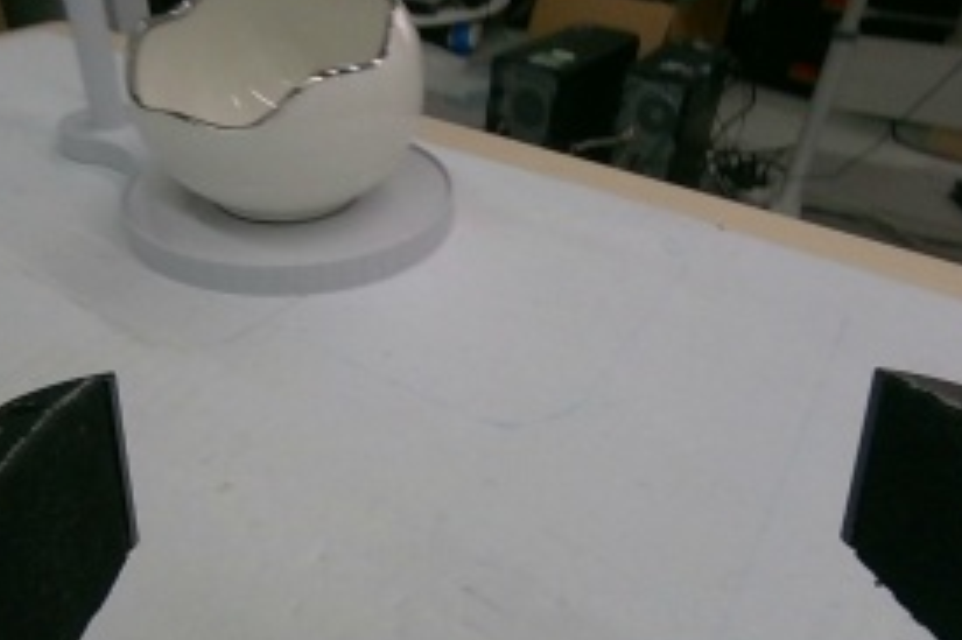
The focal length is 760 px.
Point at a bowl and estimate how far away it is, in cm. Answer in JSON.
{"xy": [274, 71], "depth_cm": 39.2}
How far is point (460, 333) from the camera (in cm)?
31.4
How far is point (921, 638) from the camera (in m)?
0.206
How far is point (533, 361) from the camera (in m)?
0.299
